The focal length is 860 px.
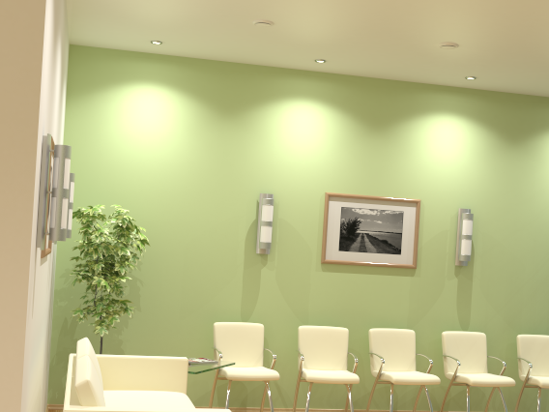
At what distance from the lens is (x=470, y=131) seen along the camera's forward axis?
346 inches

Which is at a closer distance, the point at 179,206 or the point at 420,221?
the point at 179,206

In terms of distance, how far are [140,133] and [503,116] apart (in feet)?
12.2

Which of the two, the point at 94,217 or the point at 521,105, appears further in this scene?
the point at 521,105

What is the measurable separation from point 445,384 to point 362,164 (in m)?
2.39

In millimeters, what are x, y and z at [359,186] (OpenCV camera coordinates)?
(840, -194, 8511)

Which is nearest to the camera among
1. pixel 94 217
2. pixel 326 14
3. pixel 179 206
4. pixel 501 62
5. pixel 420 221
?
pixel 326 14

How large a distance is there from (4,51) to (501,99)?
614 cm

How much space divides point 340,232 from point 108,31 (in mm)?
2909

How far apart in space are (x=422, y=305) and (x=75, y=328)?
3416 millimetres

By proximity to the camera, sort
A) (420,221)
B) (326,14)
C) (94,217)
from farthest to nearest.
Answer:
(420,221), (94,217), (326,14)

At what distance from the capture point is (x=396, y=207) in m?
8.58

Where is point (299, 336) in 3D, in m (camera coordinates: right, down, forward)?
(0.24, 1.24, 8.11)

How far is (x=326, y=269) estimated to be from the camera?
8406mm

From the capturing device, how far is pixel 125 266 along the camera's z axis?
288 inches

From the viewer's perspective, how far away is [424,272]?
8.63m

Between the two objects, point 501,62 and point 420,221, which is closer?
point 501,62

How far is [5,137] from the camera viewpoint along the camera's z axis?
3.85 m

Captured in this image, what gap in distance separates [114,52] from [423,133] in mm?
3135

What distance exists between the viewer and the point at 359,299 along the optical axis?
8.47 metres

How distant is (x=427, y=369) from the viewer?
8.61m

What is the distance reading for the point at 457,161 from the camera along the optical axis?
8.74 metres

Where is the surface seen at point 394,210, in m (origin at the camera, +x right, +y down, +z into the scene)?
(1.21, 0.05, 8.58)
